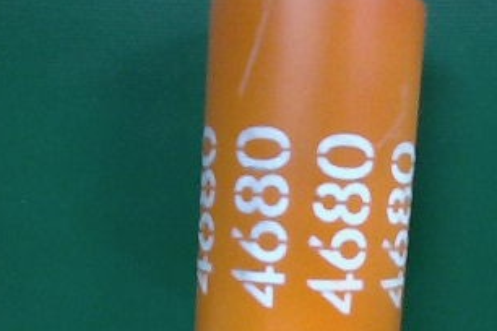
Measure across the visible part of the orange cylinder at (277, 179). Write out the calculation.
Real size: about 4.3 cm
Edges: (202, 174), (409, 188)
Apparent size = sqrt((409 - 202)^2 + (188 - 174)^2) = 207 px
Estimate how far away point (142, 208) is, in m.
0.184
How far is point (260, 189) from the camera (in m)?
0.146
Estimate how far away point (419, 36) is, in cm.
15.8
